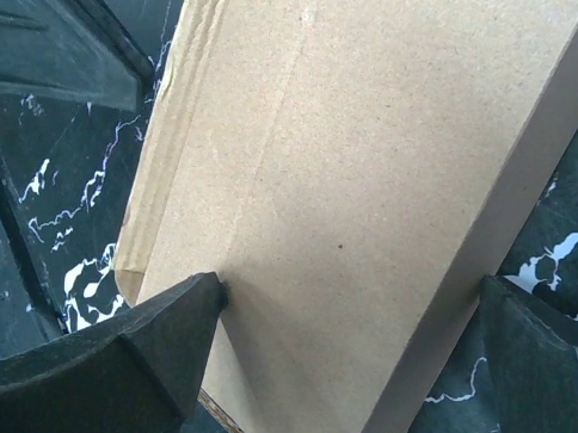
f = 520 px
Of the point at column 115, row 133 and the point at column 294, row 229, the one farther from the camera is the point at column 115, row 133.
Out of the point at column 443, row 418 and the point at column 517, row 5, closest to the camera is the point at column 517, row 5.
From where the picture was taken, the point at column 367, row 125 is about 0.12 m away.
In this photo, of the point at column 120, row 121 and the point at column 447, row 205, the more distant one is the point at column 120, row 121.
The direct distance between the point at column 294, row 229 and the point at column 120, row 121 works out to 0.17 m.
